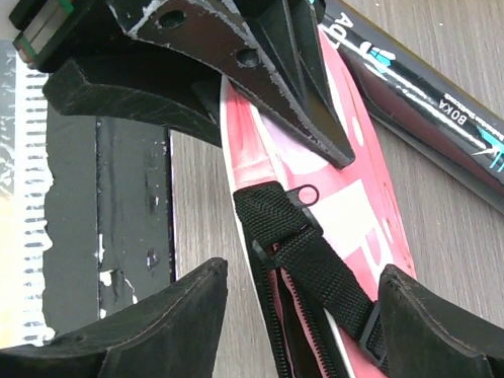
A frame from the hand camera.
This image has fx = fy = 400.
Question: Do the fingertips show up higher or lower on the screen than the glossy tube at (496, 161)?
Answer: Lower

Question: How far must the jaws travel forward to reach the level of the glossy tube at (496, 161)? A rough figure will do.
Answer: About 7 inches

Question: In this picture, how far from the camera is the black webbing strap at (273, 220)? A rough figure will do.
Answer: About 6 inches

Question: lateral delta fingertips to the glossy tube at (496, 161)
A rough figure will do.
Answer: Right: 7 inches

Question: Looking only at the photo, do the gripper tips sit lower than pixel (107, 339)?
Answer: No

